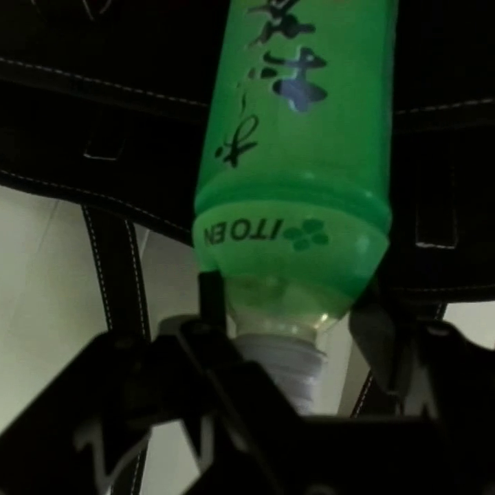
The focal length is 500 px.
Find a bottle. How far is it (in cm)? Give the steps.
Pixel: (292, 221)
Edges: (195, 202), (389, 207)
Size in pixels = √((389 - 195)² + (207 - 202)²) = 194 px
Physical size ≈ 5.9 cm
Distance = focal length × physical size / size in pixels = 500 × 5.9 / 194 = 15.2 cm
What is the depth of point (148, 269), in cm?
40.5
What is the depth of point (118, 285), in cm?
36.0
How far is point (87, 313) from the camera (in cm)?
39.3
